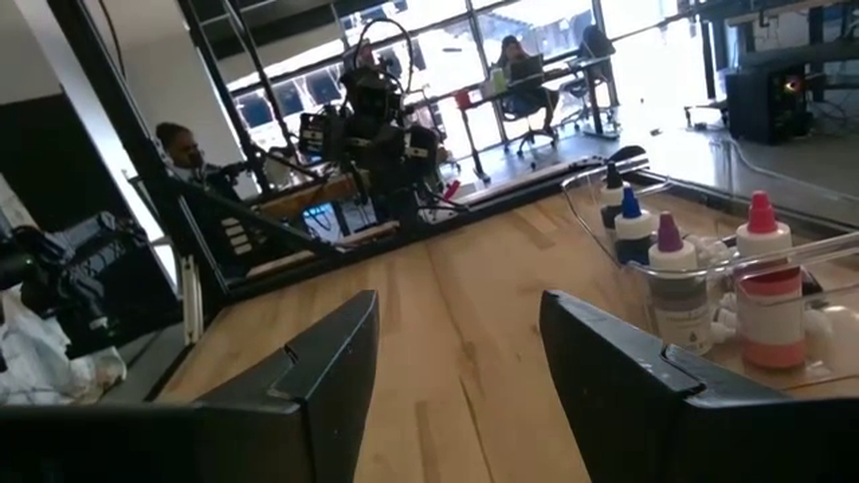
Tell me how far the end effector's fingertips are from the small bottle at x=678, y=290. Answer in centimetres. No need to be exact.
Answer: Close to 23 cm.
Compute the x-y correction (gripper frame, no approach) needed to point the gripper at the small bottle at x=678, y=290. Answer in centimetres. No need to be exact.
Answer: Shift 15 cm right and 7 cm down.
